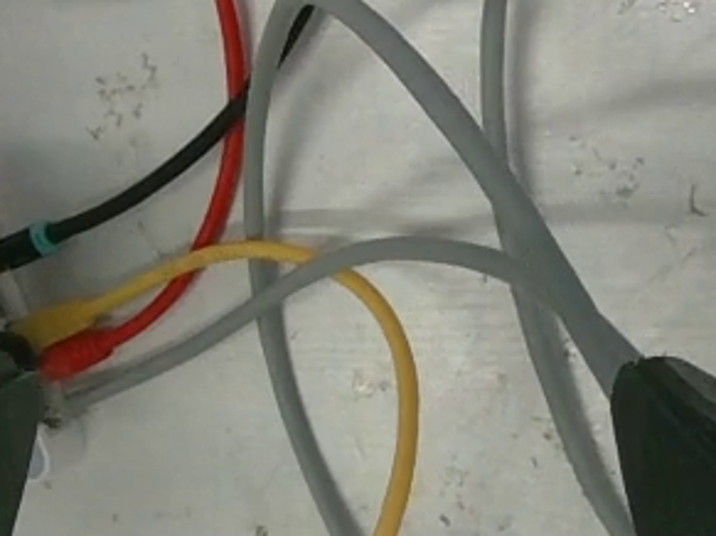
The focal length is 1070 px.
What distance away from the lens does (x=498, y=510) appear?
0.346m

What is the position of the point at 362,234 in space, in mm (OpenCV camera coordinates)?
(2, -11, 340)

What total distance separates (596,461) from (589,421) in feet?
0.042

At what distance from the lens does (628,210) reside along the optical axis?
0.305 m

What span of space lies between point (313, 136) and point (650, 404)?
21.8 centimetres

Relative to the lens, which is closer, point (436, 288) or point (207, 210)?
point (436, 288)

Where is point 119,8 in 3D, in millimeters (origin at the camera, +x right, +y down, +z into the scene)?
(-80, -87, 354)

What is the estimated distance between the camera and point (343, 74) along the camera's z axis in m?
0.328

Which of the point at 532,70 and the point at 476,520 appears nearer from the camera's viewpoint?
the point at 532,70

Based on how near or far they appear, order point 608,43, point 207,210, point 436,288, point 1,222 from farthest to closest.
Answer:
point 1,222
point 207,210
point 436,288
point 608,43

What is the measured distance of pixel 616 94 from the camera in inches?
11.70

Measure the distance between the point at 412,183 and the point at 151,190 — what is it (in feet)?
0.305

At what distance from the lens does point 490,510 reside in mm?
347

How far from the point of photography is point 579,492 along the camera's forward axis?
0.334 metres

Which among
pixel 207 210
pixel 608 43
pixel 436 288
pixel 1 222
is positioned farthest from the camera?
pixel 1 222

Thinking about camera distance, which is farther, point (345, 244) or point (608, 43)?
point (345, 244)

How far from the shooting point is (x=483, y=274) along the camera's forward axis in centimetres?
32.7

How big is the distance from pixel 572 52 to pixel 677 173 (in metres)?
0.045

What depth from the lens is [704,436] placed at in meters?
0.115

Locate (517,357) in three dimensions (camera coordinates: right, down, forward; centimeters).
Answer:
(4.9, 2.7, 33.0)

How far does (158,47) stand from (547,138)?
0.437 feet

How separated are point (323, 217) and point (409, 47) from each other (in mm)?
62

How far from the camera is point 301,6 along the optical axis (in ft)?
1.073
